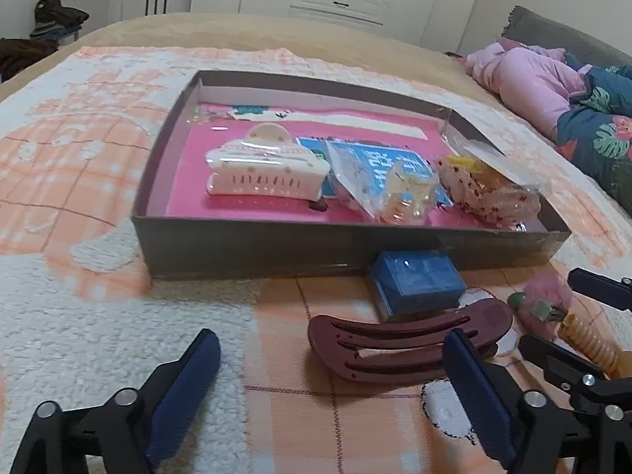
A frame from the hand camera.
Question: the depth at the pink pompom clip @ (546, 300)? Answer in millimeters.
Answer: 150 mm

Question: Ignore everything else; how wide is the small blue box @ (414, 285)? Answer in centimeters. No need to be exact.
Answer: 3 cm

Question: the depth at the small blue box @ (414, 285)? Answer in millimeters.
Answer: 140 mm

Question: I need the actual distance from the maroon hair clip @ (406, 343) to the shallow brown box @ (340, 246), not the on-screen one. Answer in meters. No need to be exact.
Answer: 0.05 m

